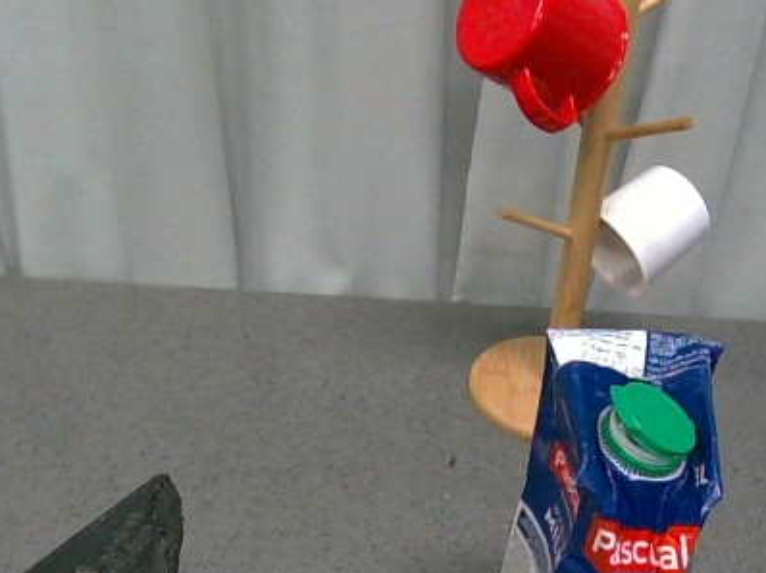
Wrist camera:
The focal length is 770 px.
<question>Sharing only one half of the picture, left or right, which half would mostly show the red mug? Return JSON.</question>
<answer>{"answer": "right"}</answer>
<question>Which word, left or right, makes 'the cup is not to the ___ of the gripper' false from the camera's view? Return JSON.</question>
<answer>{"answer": "right"}</answer>
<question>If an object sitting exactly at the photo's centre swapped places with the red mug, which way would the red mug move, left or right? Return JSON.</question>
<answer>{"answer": "left"}</answer>
